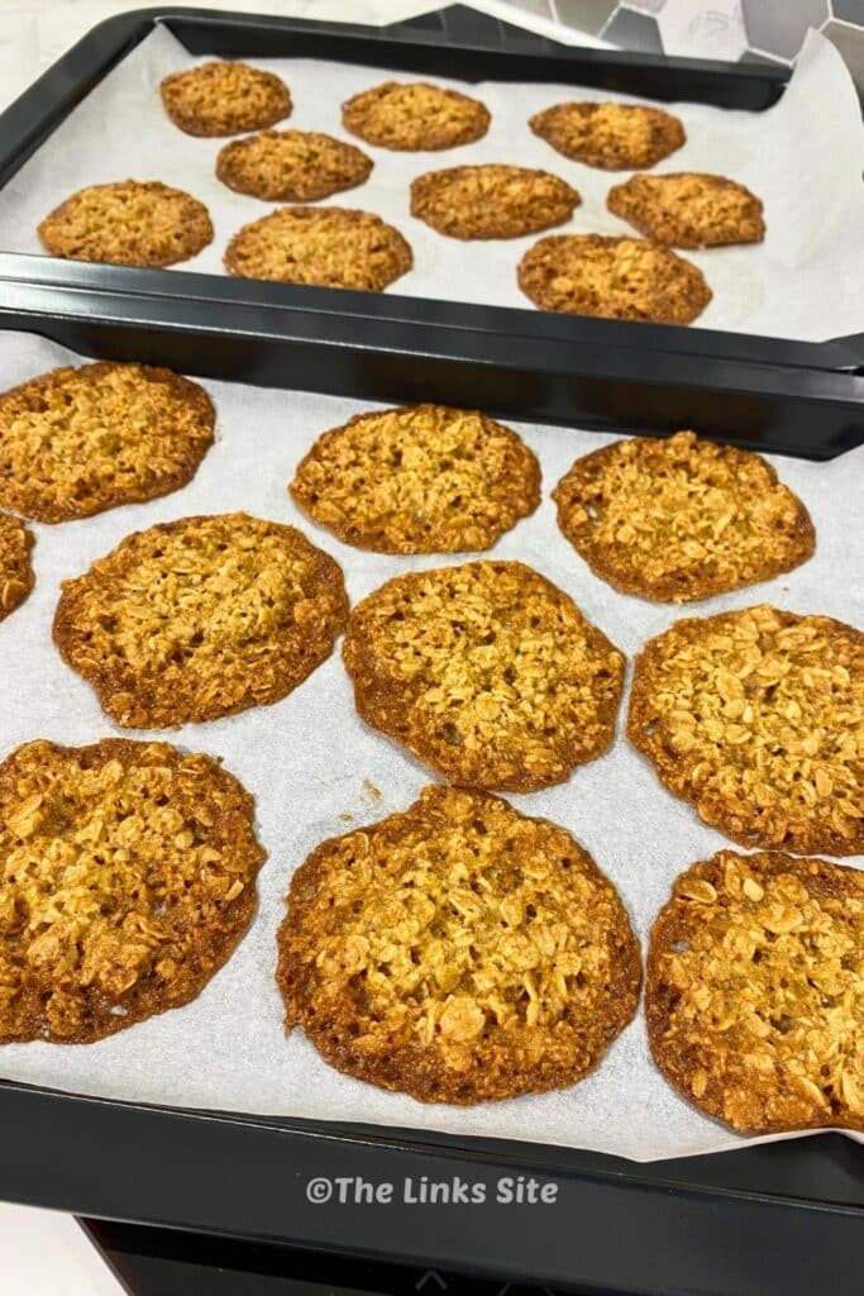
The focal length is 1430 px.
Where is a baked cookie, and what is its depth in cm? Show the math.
Position in the image: (459, 953)
Edge pixels: (280, 932), (640, 976)
Apparent size = sqrt((640 - 280)^2 + (976 - 932)^2) = 363 px
True size ≈ 8.0 cm
Depth = focal length * true size / apparent size = 1430 * 8.0 / 363 = 31.5 cm
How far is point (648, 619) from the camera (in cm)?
38.6
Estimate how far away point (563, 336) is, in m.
0.412
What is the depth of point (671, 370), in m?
0.408
